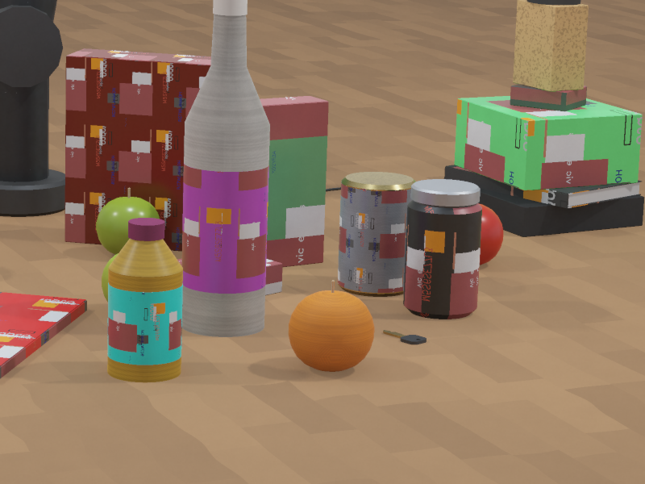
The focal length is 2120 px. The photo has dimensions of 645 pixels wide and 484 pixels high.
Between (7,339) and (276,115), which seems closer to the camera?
(7,339)

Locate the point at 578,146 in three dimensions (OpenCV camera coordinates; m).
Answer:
(0.282, -0.105, 2.343)

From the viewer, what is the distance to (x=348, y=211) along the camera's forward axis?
2.043m

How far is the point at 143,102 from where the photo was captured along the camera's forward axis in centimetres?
218.3

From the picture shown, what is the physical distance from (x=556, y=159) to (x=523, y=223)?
8.1 cm

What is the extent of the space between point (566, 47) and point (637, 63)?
137.8 cm

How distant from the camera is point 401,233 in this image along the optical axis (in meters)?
2.041

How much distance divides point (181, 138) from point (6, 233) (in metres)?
0.230

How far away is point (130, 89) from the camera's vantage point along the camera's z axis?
2.182 metres

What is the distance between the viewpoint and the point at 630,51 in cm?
386.1

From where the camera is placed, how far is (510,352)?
1.877 meters

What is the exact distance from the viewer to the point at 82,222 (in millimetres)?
2224

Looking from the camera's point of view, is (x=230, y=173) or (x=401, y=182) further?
(x=401, y=182)

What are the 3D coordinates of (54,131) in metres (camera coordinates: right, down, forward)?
(-0.362, -0.150, 2.869)

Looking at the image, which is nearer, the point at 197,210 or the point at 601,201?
the point at 197,210

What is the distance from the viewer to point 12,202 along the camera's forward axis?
2.335 metres

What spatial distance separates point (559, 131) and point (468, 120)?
134mm
